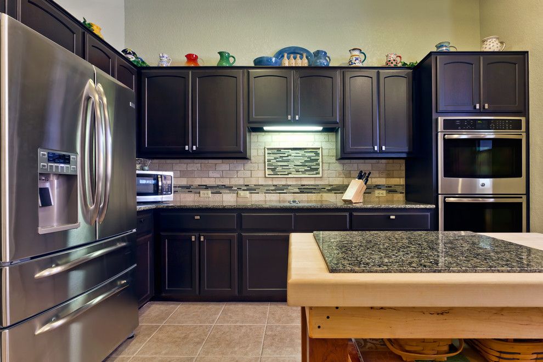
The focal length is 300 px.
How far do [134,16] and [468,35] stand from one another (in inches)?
149

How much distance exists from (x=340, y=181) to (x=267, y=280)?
53.6 inches

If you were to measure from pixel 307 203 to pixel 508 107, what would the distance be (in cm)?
197

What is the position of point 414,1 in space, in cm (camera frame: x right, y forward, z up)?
(161, 334, 202)

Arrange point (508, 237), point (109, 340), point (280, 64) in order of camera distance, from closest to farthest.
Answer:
point (508, 237) < point (109, 340) < point (280, 64)

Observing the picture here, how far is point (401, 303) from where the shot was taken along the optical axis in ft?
2.30

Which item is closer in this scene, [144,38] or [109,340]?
[109,340]

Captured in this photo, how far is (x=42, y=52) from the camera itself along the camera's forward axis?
50.9 inches

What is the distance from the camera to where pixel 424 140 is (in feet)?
9.29

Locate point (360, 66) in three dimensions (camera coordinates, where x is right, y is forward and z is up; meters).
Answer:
(0.89, 2.97, 1.16)

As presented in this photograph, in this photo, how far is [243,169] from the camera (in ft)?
10.9

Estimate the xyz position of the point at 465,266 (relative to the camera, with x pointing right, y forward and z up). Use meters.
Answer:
(0.50, 0.76, -0.22)

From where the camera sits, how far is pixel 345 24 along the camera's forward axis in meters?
3.34

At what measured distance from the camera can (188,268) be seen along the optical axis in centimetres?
270

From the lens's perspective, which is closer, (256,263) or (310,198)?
(256,263)

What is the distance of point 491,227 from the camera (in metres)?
2.62

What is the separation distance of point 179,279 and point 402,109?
271 centimetres

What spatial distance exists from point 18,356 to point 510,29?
4.27 metres

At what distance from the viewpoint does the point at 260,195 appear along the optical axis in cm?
333

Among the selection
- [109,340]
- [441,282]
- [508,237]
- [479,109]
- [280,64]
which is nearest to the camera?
[441,282]

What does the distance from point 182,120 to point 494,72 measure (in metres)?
2.94

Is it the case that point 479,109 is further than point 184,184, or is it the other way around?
point 184,184

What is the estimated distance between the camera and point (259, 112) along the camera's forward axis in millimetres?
2967
